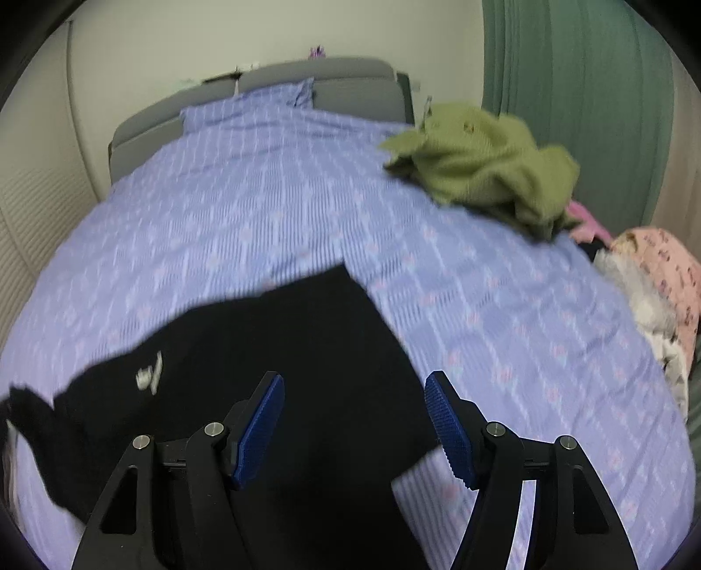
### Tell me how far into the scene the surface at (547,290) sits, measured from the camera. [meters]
Roughly 0.334 m.

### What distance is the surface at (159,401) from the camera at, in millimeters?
Roughly 216 mm from the viewpoint.

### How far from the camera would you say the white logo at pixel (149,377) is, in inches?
About 9.2 in.

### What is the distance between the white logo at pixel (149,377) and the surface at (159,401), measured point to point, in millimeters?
Estimated: 38 mm.

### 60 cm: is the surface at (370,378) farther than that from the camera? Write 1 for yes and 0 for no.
0

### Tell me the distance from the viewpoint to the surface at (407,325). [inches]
The depth is 12.2 in.

